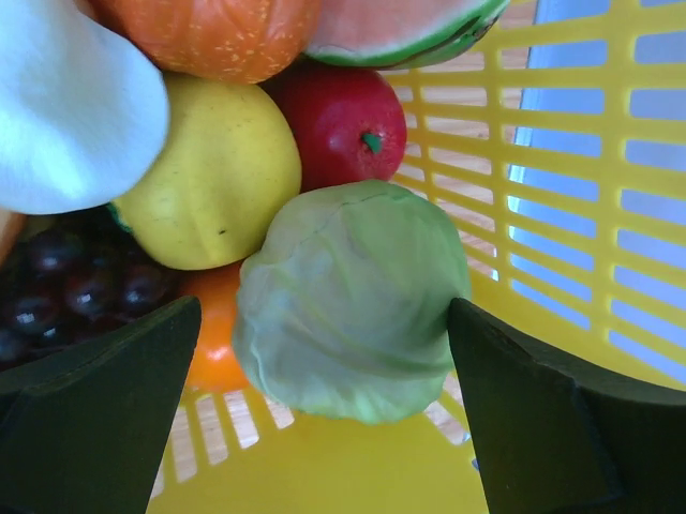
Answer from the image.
Checking pixel (311, 425) against pixel (185, 299), the farther from the camera turns out to be pixel (311, 425).
Pixel (66, 490) sits 7.9 cm from the camera.
Pixel (195, 96) is at a depth of 13.8 cm.
In camera coordinates, pixel (302, 467) has a depth of 18.1 cm.
The z-distance from the camera to pixel (273, 36) is 12.7 cm.
Taking depth into account, pixel (185, 299) and pixel (311, 425) are 9.6 cm apart.
The z-distance from the camera to pixel (165, 181) is 13.7 cm.
